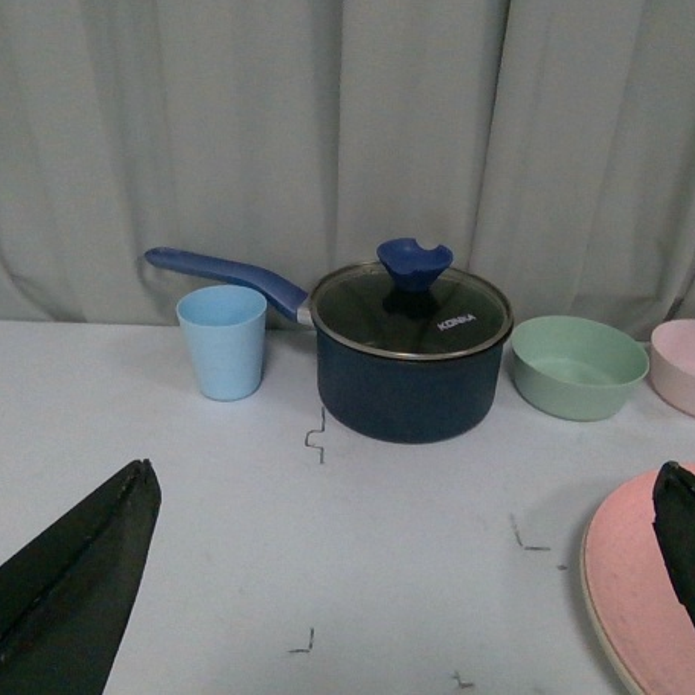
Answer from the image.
left or right to line up w/ the plate near (648, 637)? Right
Determine if the end effector, advanced 30 centimetres along its pointing direction, would still be short of the plate near (648, 637). True or false? False
Identify whether the end effector should move up or down in the wrist image to point at the plate near (648, 637). Down
